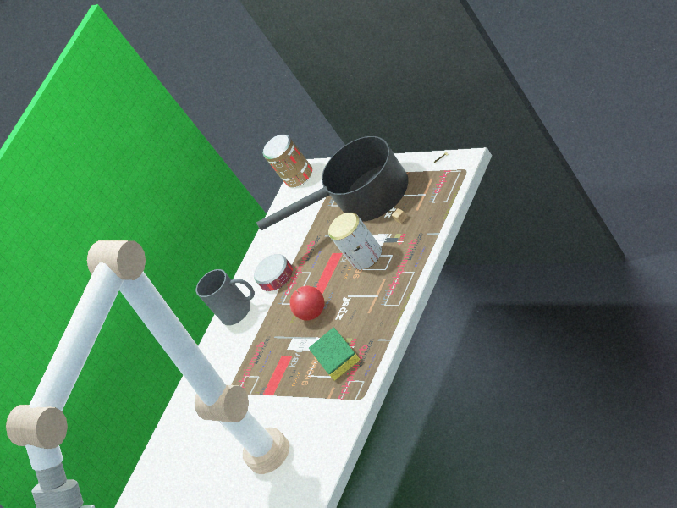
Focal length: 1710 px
The camera sees the can seen at x=355, y=240 at a depth of 3.61 metres.
Measured from the camera, the mug seen at x=224, y=296 is 3.72 metres away.
Taking pixel x=366, y=194 as the reference, pixel x=320, y=152 is farther away by 1.40 metres.
Pixel x=162, y=306 lies at roughly 3.16 metres from the camera.
The range from the camera to pixel x=76, y=311 is 3.05 metres.
Of pixel x=321, y=145 and pixel x=631, y=207, the more distant from the viewpoint is pixel x=321, y=145.
From where the picture was taken, pixel x=159, y=411 is about 4.02 metres away.
